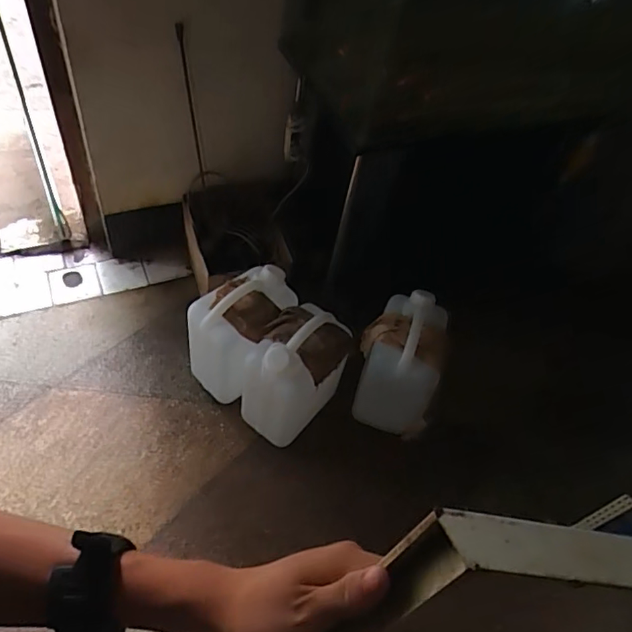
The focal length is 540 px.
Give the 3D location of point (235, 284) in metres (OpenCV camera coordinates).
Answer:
(-0.223, -0.088, 1.481)

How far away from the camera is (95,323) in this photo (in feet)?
5.871

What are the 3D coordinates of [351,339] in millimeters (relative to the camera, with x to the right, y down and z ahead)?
(95, 62, 1442)

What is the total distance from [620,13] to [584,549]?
175.3 cm

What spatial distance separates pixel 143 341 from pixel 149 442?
35.3cm

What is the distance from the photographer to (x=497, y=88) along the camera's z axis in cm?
134.3

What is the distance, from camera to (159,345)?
1.739 meters

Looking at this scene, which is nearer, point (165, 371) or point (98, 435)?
point (98, 435)

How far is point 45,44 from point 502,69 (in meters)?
1.202

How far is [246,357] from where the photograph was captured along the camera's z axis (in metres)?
1.437

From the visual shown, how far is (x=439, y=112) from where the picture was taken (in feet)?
4.175

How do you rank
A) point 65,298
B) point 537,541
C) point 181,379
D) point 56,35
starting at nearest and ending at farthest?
point 537,541 < point 56,35 < point 181,379 < point 65,298

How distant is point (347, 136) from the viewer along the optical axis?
1432 millimetres

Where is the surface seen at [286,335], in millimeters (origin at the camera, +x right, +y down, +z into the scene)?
(-76, 52, 1400)

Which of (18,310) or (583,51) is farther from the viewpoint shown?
(18,310)

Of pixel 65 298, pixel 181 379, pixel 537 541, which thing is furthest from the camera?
pixel 65 298

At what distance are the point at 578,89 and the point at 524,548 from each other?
5.499 ft

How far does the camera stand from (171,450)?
155.1 centimetres

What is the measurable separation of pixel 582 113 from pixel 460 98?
1.862 ft

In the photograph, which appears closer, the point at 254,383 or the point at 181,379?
the point at 254,383

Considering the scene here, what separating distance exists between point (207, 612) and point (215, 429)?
1.341m

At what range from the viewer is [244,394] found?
1559 mm

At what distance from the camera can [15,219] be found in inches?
77.73
